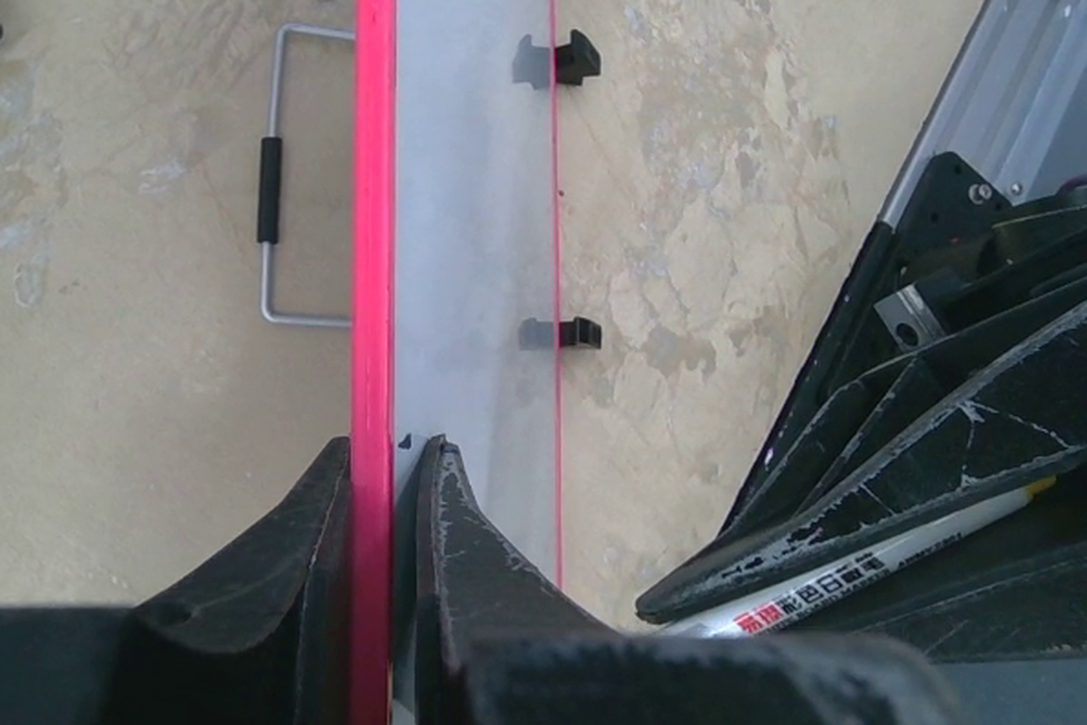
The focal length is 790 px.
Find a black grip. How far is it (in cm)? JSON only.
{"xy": [269, 216], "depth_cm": 38.3}
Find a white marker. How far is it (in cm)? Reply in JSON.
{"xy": [784, 603], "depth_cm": 15.0}
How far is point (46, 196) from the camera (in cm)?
35.9
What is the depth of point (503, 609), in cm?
7.8
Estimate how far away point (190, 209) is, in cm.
37.7
